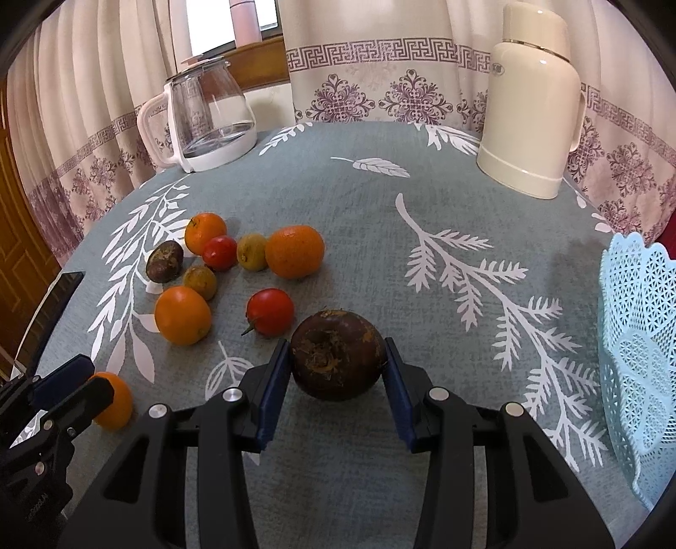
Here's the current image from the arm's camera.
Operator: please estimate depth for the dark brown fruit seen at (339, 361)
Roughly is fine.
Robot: 10 cm, roughly.
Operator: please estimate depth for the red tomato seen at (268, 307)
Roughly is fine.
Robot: 14 cm, roughly.
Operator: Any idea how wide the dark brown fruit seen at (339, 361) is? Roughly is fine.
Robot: Best guess: 4 cm.
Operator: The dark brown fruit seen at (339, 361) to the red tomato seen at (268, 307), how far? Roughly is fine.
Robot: About 6 cm apart.
